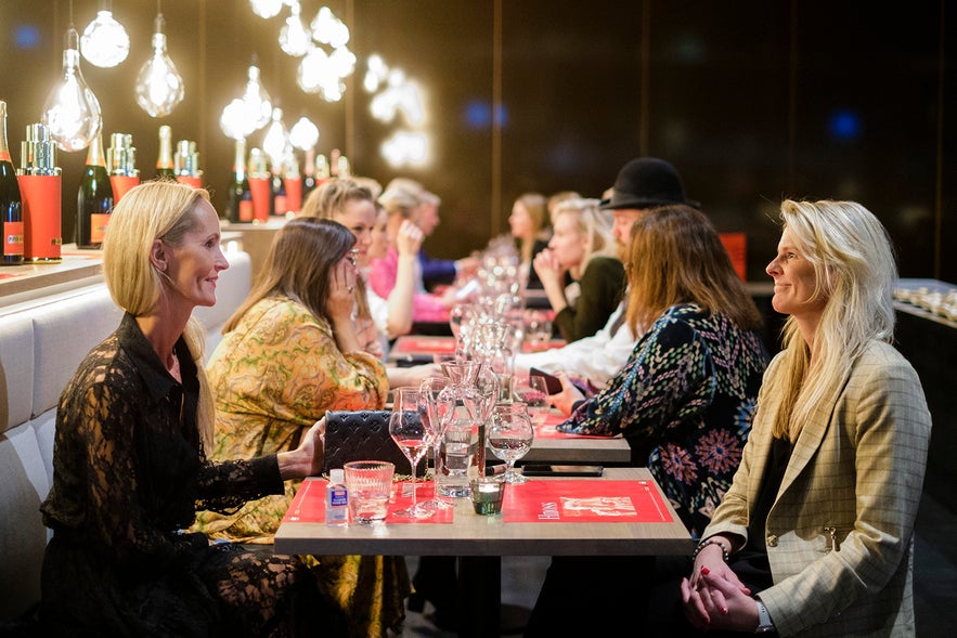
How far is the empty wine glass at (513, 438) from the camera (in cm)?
247.5
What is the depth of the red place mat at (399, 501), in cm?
237.9
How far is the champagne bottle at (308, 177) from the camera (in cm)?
803.9
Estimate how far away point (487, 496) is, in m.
2.279
